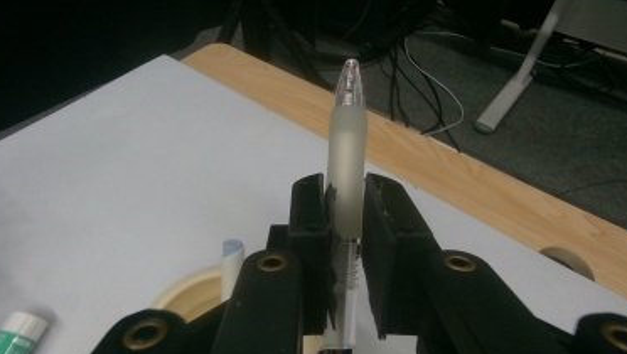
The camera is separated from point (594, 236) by 363 millimetres.
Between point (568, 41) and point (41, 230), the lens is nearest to point (41, 230).
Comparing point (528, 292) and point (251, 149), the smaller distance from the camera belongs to point (528, 292).
